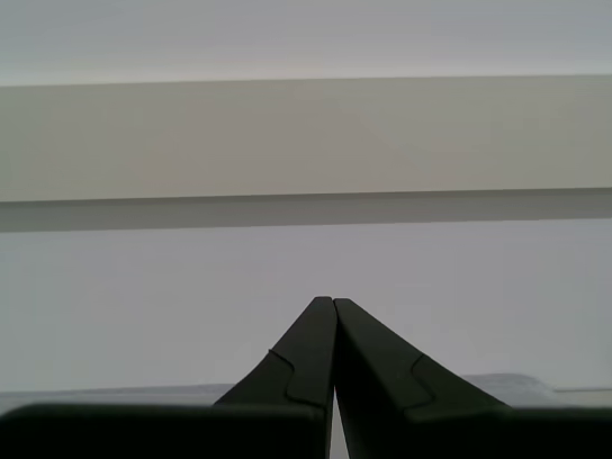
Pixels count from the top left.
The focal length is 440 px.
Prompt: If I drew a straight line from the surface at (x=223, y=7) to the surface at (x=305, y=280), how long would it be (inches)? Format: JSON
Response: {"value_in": 12.4}

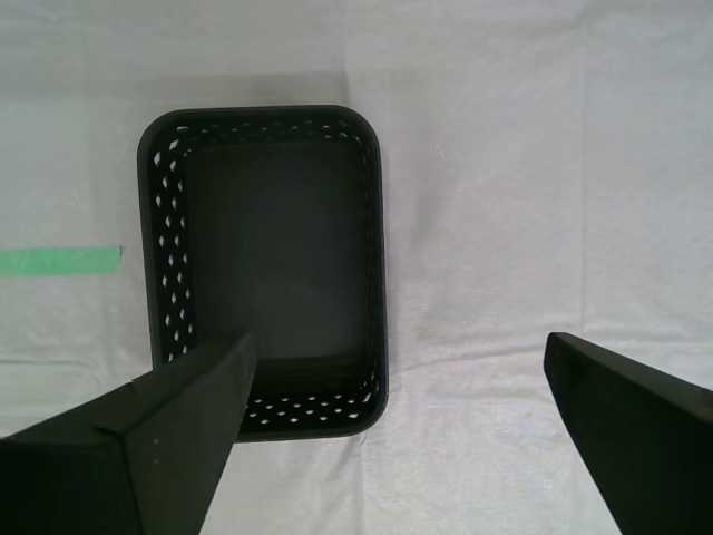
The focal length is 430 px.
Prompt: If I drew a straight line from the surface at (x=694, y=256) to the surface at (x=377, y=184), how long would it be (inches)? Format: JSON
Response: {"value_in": 9.9}

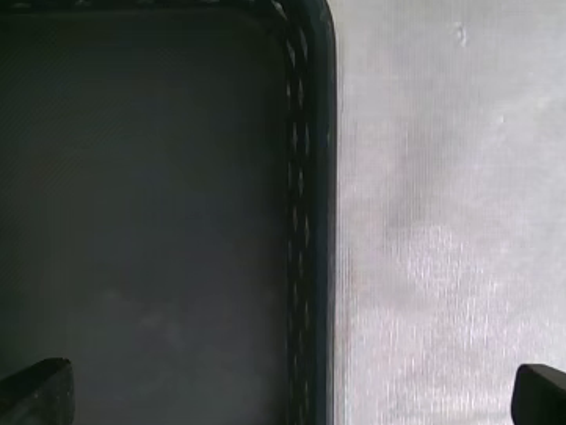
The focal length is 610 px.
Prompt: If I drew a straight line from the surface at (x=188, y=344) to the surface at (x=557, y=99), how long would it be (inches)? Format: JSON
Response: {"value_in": 5.8}

